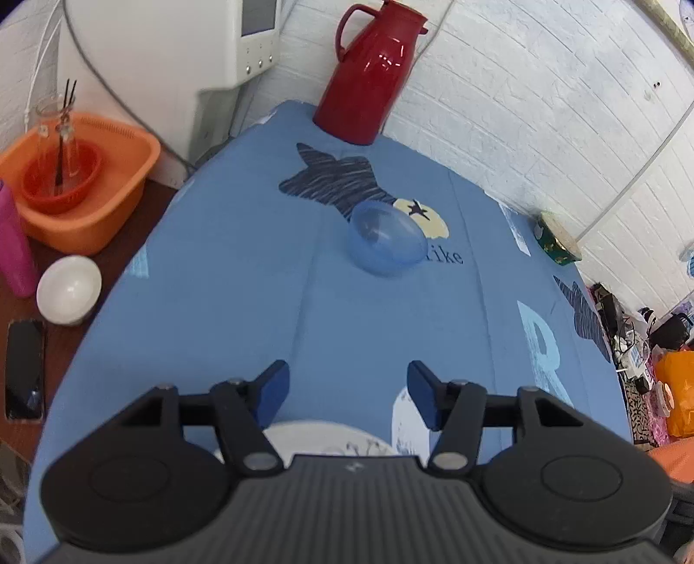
**Question:** Which is closer: the spot at pixel column 534, row 399, the spot at pixel column 146, row 331?
**Answer:** the spot at pixel column 534, row 399

**Question:** From the camera, how far is the spot at pixel column 174, row 280?
**Answer:** approx. 0.267 m

**Question:** what is distance of the spot at pixel column 350, row 303 to the camera
**Answer:** approx. 0.344 m

**Question:** depth from camera for the spot at pixel column 570, row 426
**Answer:** approx. 0.071 m

